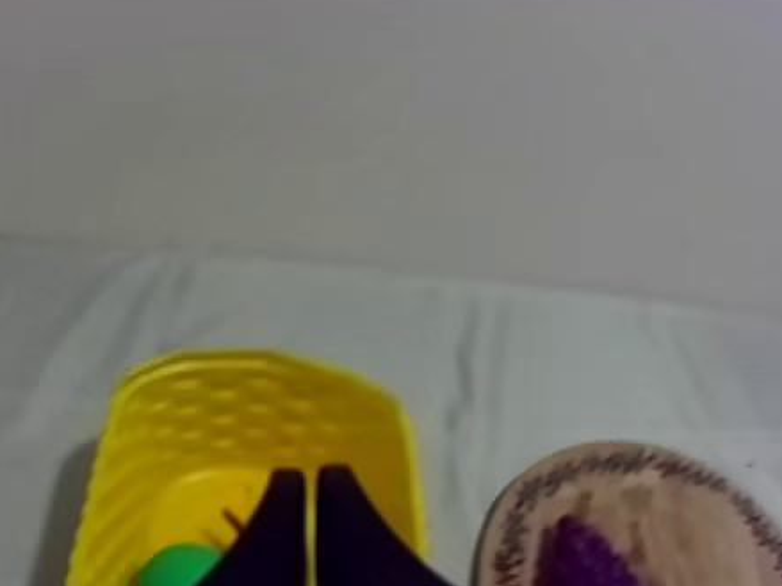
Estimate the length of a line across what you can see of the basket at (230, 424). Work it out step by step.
Physical size ≈ 21.2 cm
Opposite edges: (80, 516), (411, 422)
Apparent size = √((411 - 80)² + (516 - 422)²) = 344 px
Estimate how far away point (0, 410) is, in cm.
55.3
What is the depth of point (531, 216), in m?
0.704
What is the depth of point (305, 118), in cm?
65.5
